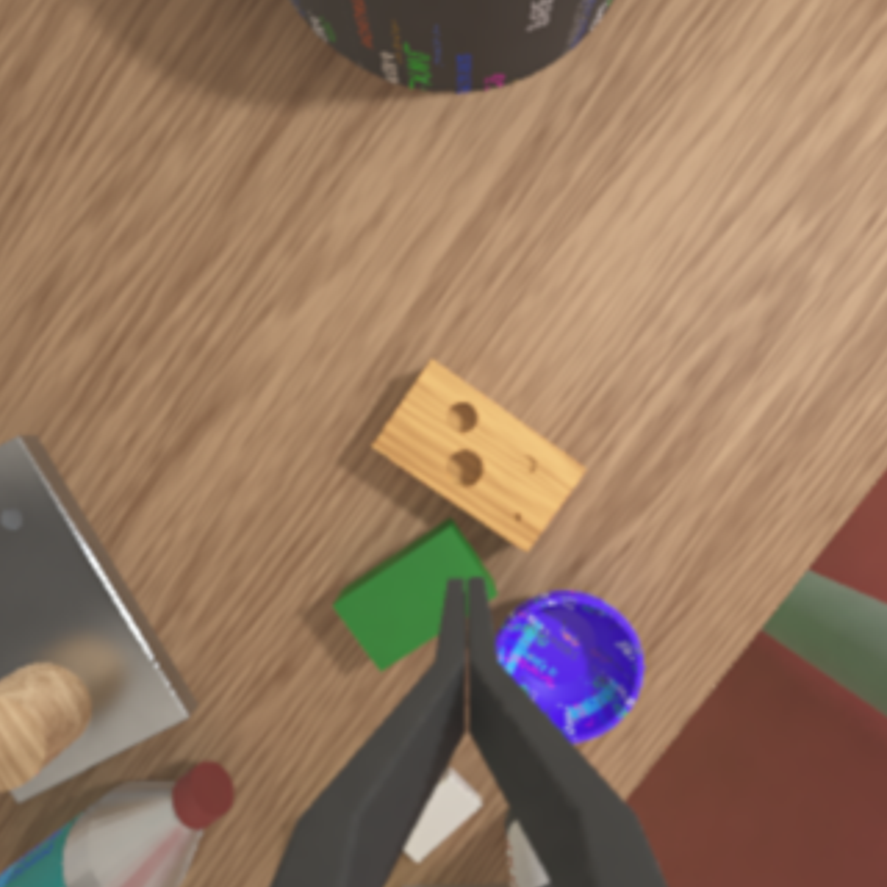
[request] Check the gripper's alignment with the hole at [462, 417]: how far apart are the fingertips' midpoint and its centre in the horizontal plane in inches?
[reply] 2.0
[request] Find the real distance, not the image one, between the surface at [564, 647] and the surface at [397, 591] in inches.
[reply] 4.2
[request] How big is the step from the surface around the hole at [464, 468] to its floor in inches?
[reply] 0.6
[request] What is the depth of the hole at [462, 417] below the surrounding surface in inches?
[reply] 0.4
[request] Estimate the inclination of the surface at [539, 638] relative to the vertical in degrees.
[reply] 89
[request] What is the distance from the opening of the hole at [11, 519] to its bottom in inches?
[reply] 0.2
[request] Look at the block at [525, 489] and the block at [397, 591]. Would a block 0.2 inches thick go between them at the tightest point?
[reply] yes
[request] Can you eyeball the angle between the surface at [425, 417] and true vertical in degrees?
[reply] 90
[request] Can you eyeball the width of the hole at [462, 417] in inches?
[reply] 0.6
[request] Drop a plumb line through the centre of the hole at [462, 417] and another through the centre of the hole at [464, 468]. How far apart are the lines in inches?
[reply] 1.0
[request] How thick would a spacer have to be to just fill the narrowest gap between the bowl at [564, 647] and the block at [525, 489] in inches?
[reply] 1.0
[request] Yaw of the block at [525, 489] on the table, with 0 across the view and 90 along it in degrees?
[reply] 35
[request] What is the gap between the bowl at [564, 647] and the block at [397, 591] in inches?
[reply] 0.5
